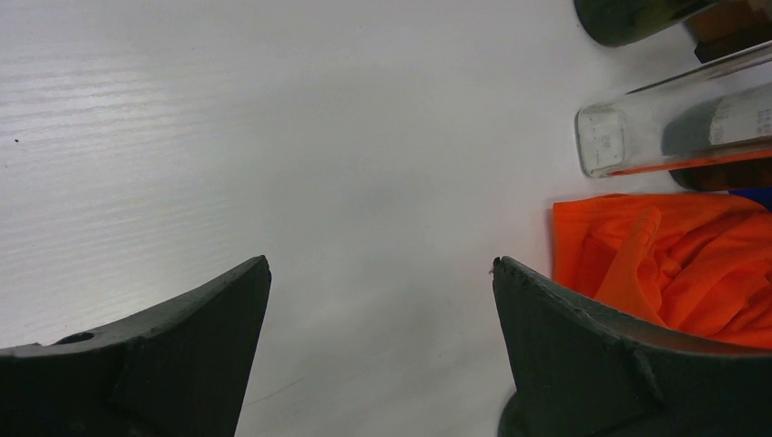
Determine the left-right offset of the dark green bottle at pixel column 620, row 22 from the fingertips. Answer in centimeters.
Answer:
right 16.6 cm
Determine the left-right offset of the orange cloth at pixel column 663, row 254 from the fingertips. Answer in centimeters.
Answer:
right 21.1 cm
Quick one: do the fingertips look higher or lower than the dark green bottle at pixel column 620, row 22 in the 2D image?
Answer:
lower
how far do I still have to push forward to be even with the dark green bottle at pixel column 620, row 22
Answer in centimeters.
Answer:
19.6 cm
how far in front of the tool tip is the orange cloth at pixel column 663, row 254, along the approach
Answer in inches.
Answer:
3.3 in
